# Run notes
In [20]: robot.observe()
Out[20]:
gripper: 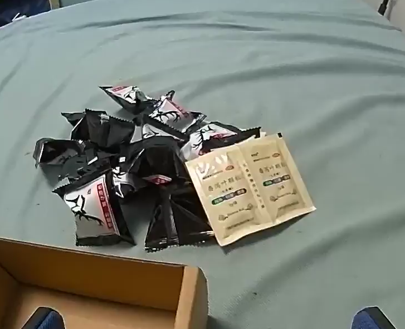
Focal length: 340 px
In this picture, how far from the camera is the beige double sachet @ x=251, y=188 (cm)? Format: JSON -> {"answer_cm": 28.6}
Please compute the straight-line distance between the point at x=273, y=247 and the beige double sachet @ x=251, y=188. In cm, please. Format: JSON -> {"answer_cm": 5.2}
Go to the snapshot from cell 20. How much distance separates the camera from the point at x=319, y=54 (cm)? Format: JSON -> {"answer_cm": 50.4}
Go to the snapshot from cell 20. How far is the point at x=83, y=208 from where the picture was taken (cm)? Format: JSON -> {"answer_cm": 27.8}
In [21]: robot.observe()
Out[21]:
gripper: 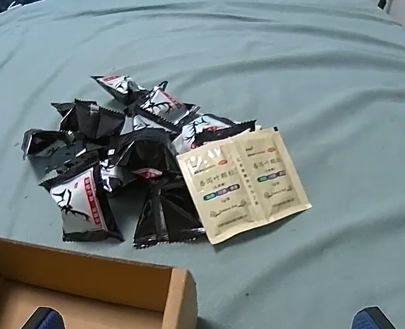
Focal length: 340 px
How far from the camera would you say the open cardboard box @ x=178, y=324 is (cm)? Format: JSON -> {"answer_cm": 15.0}
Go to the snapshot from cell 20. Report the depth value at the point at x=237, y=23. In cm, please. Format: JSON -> {"answer_cm": 61.2}
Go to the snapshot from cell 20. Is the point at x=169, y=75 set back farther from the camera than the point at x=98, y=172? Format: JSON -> {"answer": true}
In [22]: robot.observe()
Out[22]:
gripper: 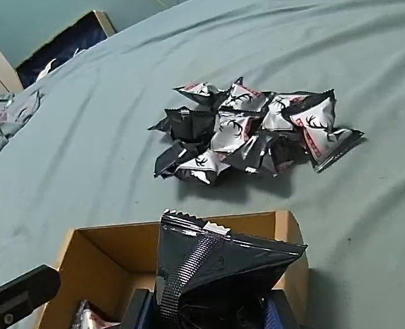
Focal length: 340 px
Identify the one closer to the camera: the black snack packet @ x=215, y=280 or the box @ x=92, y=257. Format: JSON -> {"answer": "black snack packet"}
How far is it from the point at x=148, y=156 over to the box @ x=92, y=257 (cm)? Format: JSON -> {"answer_cm": 18.2}
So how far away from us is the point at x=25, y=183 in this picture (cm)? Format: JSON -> {"answer_cm": 53.7}
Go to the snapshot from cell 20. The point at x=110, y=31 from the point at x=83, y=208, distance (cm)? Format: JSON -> {"answer_cm": 50.2}
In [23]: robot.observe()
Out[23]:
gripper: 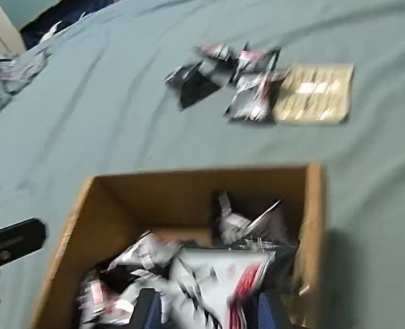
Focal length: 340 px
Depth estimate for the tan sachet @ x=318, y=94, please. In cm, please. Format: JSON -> {"answer_cm": 34.3}
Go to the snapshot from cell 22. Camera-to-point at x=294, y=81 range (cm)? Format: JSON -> {"answer_cm": 40.9}
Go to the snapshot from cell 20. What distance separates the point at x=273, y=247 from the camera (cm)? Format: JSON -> {"answer_cm": 26.6}
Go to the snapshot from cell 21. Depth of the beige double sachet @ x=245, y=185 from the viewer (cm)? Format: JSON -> {"answer_cm": 26.8}
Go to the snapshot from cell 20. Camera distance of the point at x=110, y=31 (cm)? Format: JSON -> {"answer_cm": 65.9}
